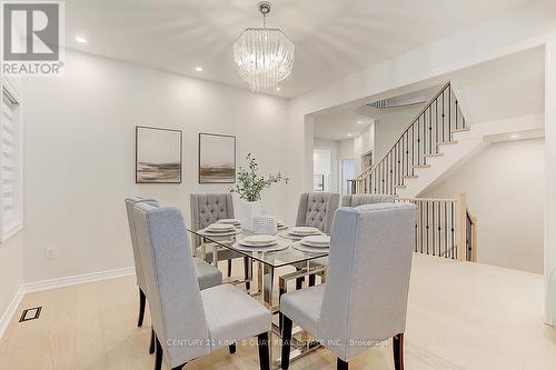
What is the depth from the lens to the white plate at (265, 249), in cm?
186.4
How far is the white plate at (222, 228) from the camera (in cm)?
236.8
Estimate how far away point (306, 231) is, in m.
2.33
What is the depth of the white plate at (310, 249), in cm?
184.8
